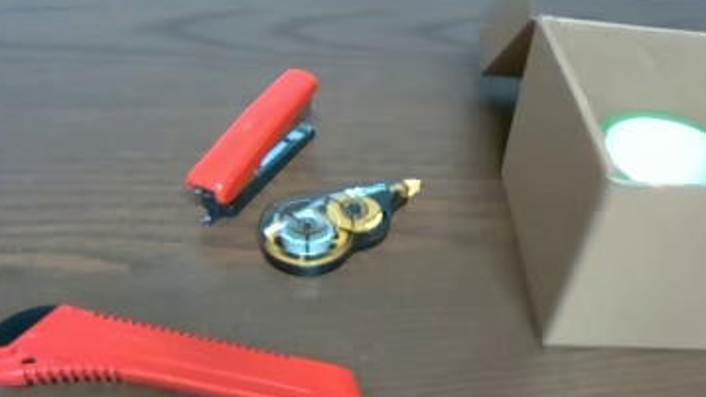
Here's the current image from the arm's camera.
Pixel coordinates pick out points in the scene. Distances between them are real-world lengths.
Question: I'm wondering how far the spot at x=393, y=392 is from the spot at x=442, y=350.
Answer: About 32 mm.

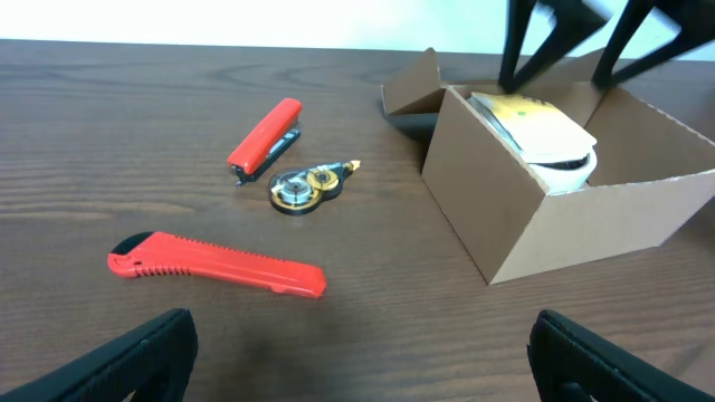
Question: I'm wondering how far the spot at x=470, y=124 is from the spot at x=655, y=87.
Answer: About 586 mm.

